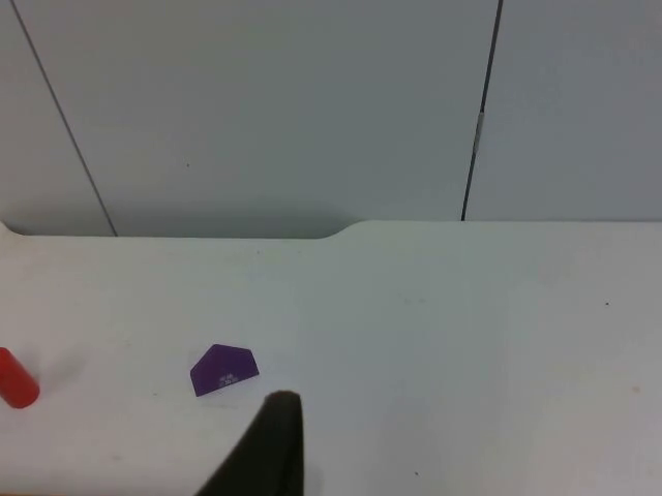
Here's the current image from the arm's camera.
The true length of the purple block seen at x=226, y=366, not its pixel size, is two inches.
Looking through the camera, the purple block seen at x=226, y=366 is about twenty-three inches away.
